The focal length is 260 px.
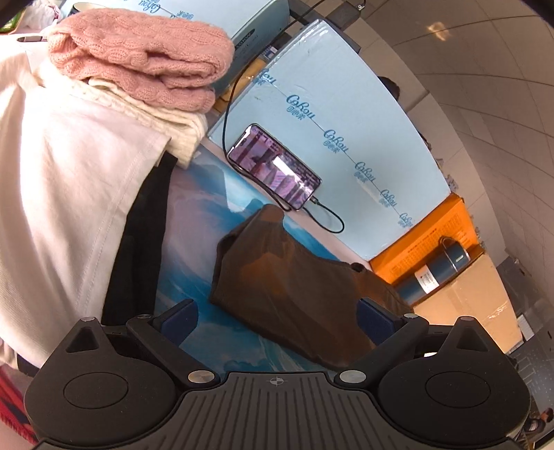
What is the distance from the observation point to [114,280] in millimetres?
126

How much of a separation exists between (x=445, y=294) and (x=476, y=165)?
179.70 inches

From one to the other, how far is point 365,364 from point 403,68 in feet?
14.801

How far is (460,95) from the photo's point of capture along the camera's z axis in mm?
2390

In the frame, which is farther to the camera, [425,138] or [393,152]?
[425,138]

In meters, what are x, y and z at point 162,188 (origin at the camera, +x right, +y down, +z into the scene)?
(-0.108, -0.046, 0.221)

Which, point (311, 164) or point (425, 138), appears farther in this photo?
point (425, 138)

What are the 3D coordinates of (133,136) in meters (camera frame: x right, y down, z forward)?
(-0.120, -0.083, 0.177)

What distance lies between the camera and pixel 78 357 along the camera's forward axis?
5.5 centimetres

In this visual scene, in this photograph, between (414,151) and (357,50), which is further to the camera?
(414,151)

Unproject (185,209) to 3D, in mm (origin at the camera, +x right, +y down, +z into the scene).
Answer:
(-89, -28, 236)

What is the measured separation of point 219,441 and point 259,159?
0.397 metres

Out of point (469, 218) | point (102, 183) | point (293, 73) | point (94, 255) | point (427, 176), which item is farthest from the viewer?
point (469, 218)

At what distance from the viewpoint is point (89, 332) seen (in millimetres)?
74

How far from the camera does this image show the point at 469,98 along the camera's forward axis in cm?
224.3

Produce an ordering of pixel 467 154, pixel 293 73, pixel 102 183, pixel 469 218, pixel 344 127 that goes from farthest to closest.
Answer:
pixel 467 154, pixel 469 218, pixel 344 127, pixel 293 73, pixel 102 183

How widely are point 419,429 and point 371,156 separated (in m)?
0.457

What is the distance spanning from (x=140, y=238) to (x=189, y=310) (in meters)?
0.077

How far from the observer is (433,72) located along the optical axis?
256.6 cm

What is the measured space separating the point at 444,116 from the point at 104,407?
480.8 cm

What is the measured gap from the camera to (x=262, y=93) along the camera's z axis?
35.1 cm

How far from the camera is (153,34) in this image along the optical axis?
0.199 m

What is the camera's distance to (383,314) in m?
0.112
